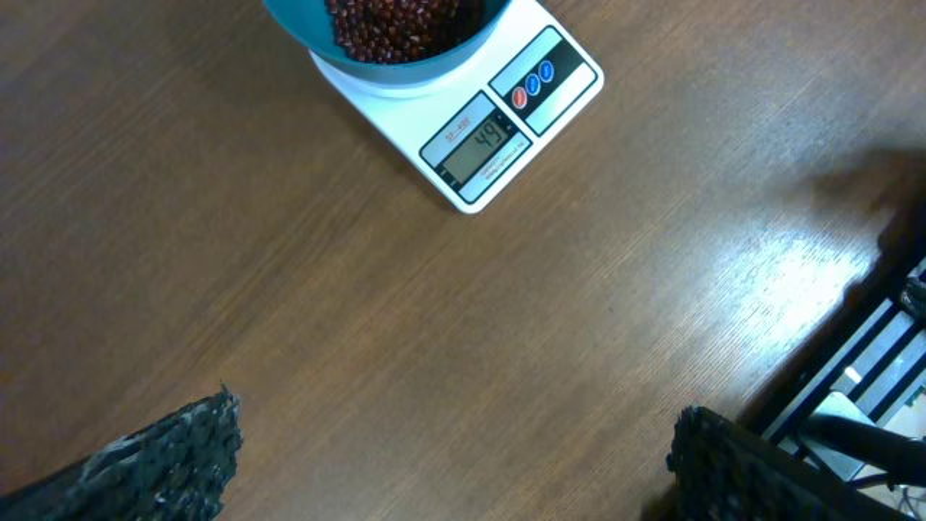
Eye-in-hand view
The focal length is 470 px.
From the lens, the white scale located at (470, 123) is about 348 millimeters away.
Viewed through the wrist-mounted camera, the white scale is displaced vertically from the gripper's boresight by 10 millimeters up.
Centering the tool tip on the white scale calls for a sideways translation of 5 millimeters to the right.
